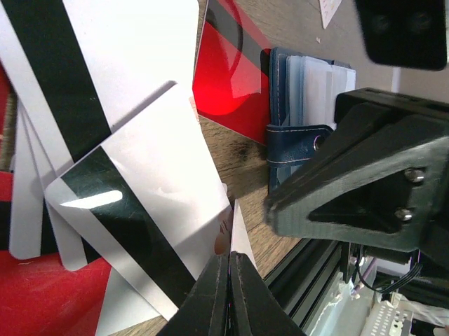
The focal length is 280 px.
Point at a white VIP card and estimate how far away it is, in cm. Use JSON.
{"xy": [144, 197], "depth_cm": 8.8}
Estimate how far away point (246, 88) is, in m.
0.135
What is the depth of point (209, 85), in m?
0.112
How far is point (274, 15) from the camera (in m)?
0.150
